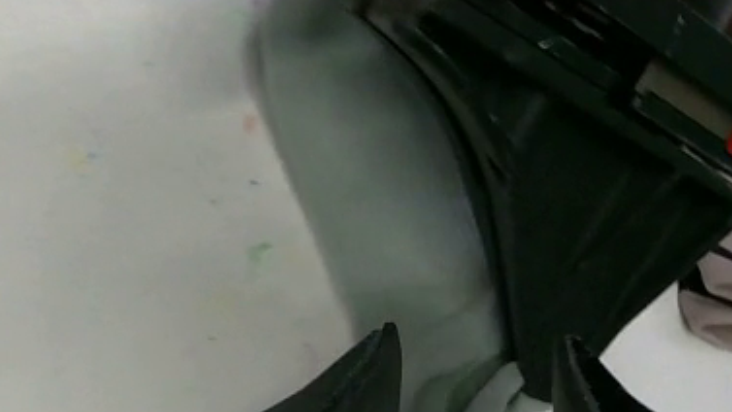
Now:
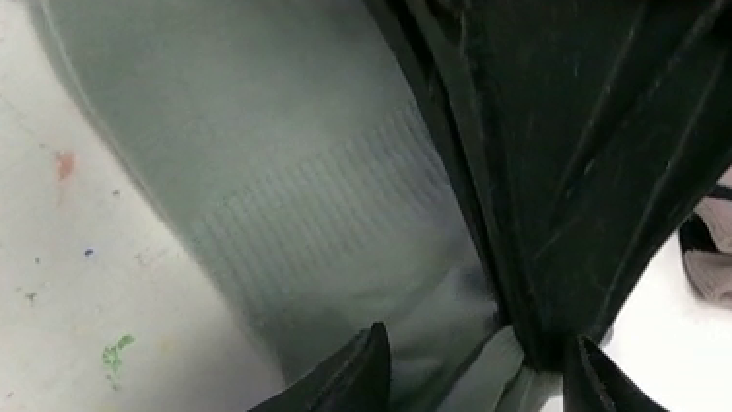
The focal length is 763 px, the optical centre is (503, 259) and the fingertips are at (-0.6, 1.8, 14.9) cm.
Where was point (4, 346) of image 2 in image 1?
[191, 230]
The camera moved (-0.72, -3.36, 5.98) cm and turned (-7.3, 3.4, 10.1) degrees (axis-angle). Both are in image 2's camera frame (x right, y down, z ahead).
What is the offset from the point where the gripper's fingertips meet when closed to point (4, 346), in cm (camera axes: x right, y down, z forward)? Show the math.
In image 1: (191, 230)
Lens distortion: small
Without the rotation = (191, 230) rotated by (7.3, -3.4, -10.1) degrees = (125, 192)
Shift in y = 192 - 346 = -154 px
Pixels from centre = 192 - 259 = -67 px
Depth = (focal length * move down - pixels from centre * move ahead) / shift = (763 * (-3.36) - (-67) * 5.98) / (-154) = (-2563.68 - (-400.66)) / (-154) = -2163.02 / (-154) = 14.0 cm
Right of the camera = (x - centre x) * depth / focal length = (4 - 503) * 14.0 / 763 = -9.2 cm
Down from the camera = (y - centre y) * depth / focal length = (346 - 259) * 14.0 / 763 = 1.6 cm
From the fingertips = (right, down, depth) - fingertips = (-9.2, 1.6, 14.0) - (-0.6, 1.8, 14.9) = (-8.6, -0.2, -0.9) cm
Is that point where the fingertips would close? no
